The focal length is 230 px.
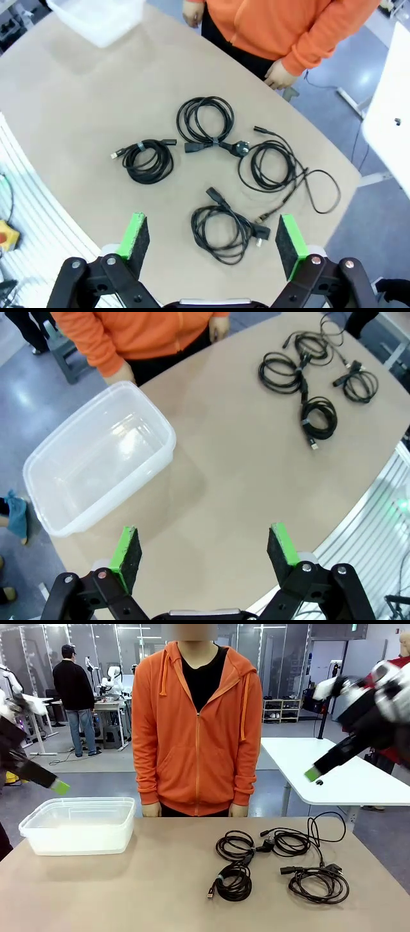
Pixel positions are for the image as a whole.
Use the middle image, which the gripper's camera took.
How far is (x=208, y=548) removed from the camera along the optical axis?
1.554ft

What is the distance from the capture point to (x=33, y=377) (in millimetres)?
1813

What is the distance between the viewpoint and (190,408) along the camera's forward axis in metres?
0.573

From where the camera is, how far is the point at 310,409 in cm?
53.8

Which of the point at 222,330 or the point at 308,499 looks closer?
the point at 308,499

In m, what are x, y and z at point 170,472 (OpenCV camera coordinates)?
(-0.078, 0.005, 0.526)

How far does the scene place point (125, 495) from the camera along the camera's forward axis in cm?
46.9

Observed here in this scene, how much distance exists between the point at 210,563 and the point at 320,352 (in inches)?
27.31

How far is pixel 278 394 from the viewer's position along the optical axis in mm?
578

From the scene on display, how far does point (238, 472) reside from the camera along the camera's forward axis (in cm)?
52.0

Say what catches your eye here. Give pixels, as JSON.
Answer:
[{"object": "cables", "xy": [320, 418]}]

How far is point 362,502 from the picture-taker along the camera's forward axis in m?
0.626

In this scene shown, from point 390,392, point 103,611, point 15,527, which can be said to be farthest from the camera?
point 15,527

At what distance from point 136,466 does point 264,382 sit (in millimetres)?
397

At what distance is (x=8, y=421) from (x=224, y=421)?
230.2 centimetres

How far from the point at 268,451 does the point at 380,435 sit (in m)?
0.368

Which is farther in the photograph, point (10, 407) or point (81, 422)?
point (10, 407)

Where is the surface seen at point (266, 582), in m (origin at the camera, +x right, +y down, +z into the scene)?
(0.132, 0.239, 0.447)
